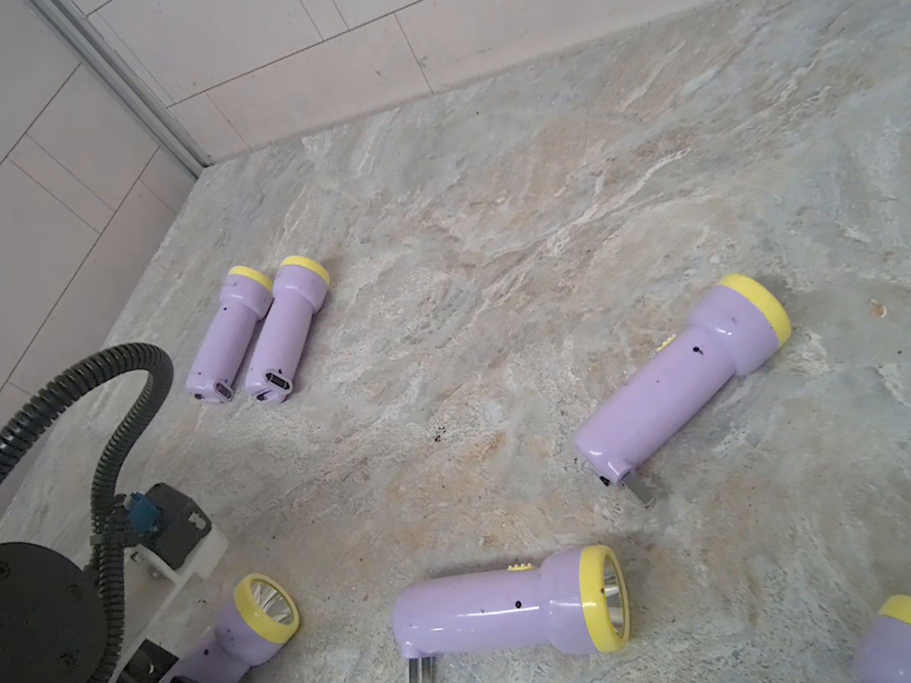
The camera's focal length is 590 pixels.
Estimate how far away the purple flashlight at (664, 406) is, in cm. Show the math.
True span ≈ 12.4 cm
Edge pixels: (602, 480), (764, 288)
Span in the image = √((764 - 602)² + (480 - 288)²) = 251 px
Depth = focal length × true span / span in the image = 590 × 12.4 / 251 = 29.1 cm
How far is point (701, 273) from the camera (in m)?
0.375
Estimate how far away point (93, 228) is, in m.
0.764
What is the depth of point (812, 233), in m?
0.353
